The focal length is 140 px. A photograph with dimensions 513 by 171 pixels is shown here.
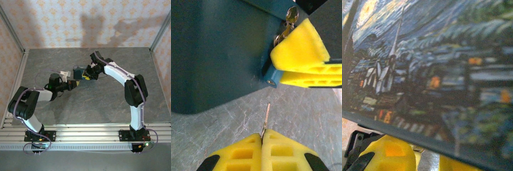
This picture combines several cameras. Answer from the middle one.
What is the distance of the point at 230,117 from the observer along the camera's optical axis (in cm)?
19.1

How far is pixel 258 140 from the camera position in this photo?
0.260 feet

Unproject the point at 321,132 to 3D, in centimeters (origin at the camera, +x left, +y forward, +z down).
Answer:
(-17.5, 36.8, 12.6)

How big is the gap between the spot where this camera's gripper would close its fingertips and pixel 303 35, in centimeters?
7.5

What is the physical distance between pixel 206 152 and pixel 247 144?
0.100 metres

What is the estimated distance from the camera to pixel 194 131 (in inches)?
6.00

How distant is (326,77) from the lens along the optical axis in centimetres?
11.0

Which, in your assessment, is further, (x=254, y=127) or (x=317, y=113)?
(x=317, y=113)

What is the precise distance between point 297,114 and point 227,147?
0.271m

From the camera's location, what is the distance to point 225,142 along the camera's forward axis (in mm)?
171

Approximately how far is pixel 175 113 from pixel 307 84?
0.136m

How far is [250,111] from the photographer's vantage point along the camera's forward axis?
223 mm

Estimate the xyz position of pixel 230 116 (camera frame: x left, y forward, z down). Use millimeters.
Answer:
(36, 191, 42)

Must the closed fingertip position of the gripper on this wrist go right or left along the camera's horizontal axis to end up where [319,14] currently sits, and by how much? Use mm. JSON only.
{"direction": "right", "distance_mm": 39}

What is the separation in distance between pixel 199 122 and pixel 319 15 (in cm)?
15.5

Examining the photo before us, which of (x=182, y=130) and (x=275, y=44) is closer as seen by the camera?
(x=275, y=44)

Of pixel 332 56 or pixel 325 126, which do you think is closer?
pixel 332 56

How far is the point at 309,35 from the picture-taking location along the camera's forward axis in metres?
0.093

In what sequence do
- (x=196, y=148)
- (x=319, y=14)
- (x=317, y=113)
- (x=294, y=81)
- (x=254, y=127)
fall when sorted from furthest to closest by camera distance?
(x=317, y=113)
(x=254, y=127)
(x=196, y=148)
(x=294, y=81)
(x=319, y=14)

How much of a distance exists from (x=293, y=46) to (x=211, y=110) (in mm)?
128

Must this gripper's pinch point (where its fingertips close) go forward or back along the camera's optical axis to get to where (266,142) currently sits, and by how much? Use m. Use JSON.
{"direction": "back", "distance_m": 0.020}

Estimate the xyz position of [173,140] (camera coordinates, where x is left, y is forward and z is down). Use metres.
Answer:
(0.080, 0.136, 0.053)

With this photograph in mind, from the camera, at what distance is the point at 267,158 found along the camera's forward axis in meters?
0.060

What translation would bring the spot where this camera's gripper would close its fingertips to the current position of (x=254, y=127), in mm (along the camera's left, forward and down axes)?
(7, 119, 29)

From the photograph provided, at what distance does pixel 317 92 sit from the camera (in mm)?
481

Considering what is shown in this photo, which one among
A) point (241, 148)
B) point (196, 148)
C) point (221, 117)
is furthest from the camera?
point (221, 117)
